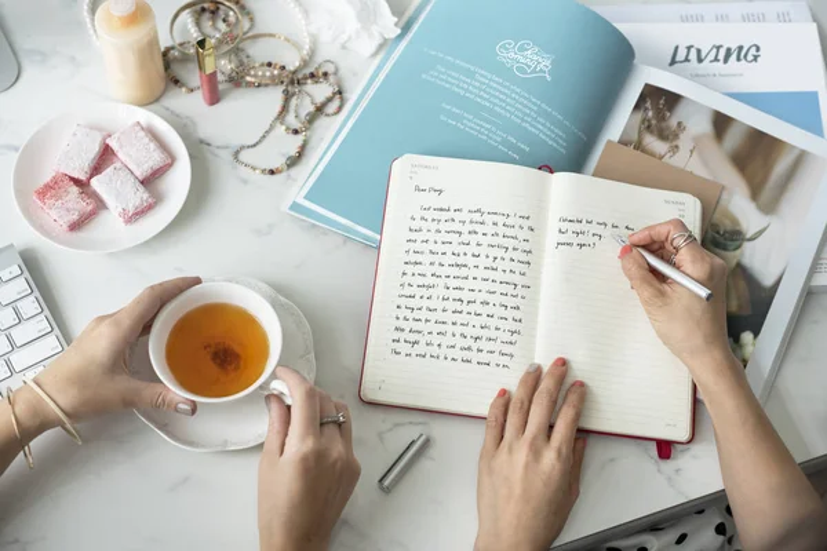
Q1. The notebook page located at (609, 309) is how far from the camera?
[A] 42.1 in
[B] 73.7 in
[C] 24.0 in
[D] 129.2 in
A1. [A] 42.1 in

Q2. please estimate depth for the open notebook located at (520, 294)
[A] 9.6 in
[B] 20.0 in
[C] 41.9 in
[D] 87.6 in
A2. [C] 41.9 in

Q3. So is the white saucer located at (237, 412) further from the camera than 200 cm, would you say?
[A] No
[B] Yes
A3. [A] No

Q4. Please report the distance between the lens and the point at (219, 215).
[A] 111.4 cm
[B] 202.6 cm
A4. [A] 111.4 cm

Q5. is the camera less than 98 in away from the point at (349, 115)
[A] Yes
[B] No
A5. [A] Yes

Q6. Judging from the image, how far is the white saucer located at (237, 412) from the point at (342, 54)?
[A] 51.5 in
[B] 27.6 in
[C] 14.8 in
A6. [C] 14.8 in

